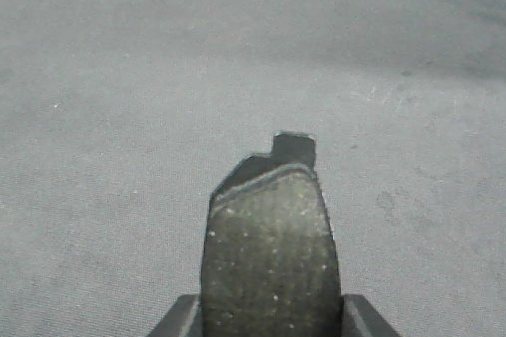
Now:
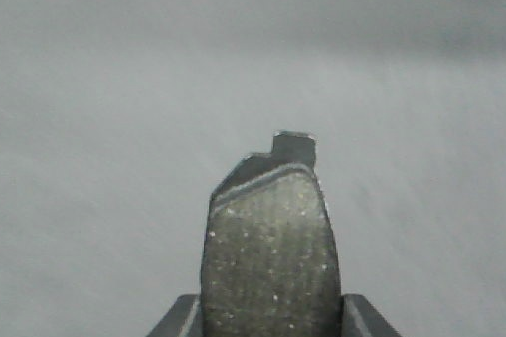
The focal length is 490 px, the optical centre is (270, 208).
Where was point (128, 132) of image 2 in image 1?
[164, 133]
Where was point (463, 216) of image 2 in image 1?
[480, 223]
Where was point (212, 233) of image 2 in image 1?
moved
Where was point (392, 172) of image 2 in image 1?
[412, 179]
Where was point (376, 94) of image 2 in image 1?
[399, 108]
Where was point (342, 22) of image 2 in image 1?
[369, 40]
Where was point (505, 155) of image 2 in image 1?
out of view
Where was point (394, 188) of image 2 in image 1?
[414, 194]
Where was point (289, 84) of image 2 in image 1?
[317, 95]
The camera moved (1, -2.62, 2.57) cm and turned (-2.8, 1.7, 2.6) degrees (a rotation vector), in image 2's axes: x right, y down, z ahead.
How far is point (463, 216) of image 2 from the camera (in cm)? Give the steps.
Match in image 1: (480, 223)
Lens distortion: small
With the camera's turn undone = (480, 223) rotated by (2.8, -1.7, -2.6) degrees = (463, 190)
Shift in y = 190 - 216 = -26 px
Pixels from centre = 190 - 208 = -18 px
Depth = (focal length * move down - pixels from centre * move ahead) / shift = (490 * (-2.62) - (-18) * 2.57) / (-26) = (-1283.8 - (-46.26)) / (-26) = -1237.54 / (-26) = 47.6 cm
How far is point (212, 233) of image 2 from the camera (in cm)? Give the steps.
Match in image 1: it moved, so can't triangulate
Depth ≈ 12.4 cm
